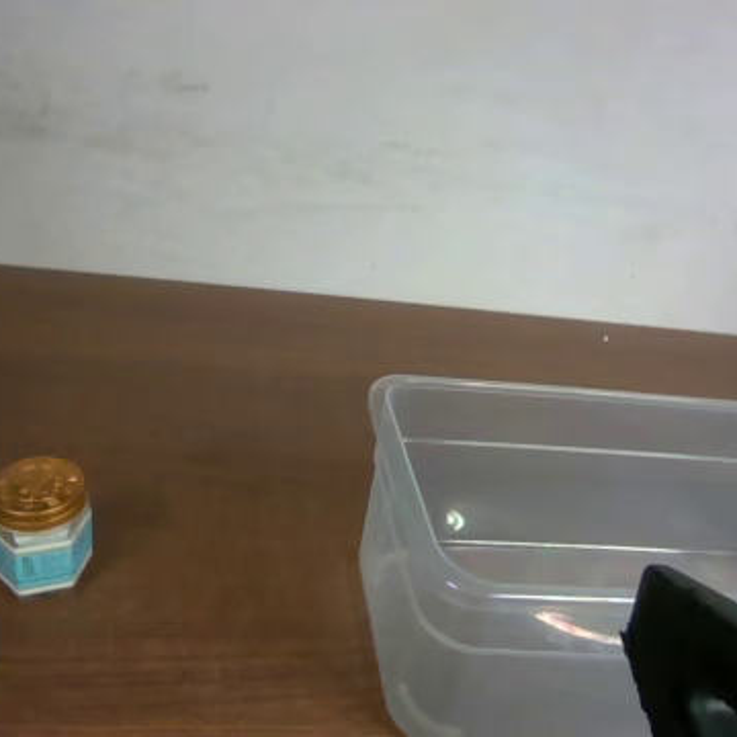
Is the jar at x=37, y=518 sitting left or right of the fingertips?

left

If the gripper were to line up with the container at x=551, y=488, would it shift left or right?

right

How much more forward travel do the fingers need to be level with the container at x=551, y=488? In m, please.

about 0.218 meters

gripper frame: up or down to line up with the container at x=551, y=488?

down

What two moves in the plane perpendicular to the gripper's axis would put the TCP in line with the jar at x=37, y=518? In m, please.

left by 0.114 meters, down by 0.104 meters

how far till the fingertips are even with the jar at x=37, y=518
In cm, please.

about 14.8 centimeters

